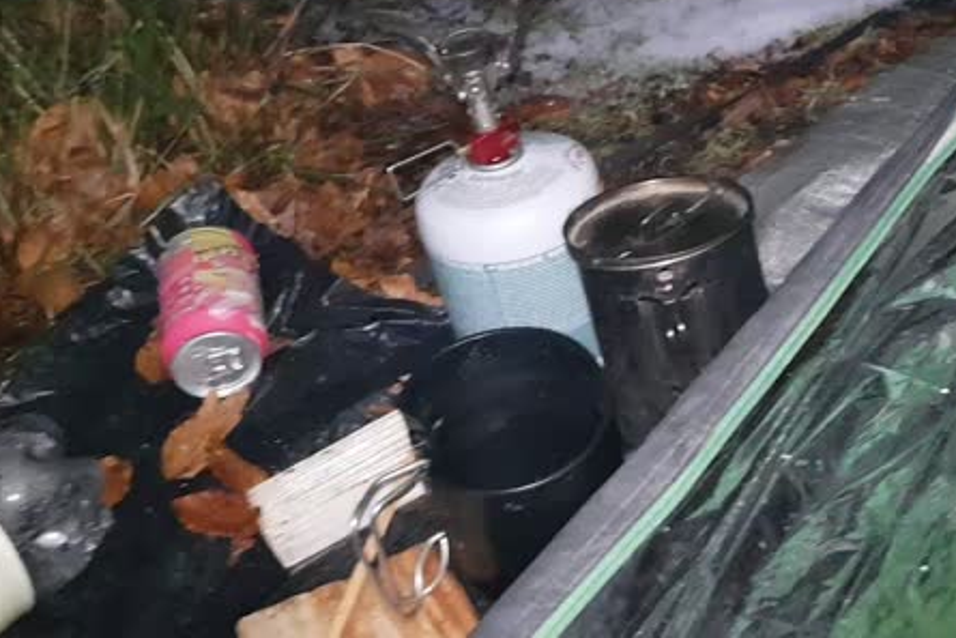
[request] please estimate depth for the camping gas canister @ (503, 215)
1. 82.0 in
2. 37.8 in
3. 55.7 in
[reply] 3.
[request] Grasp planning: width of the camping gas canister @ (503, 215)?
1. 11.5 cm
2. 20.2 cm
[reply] 1.
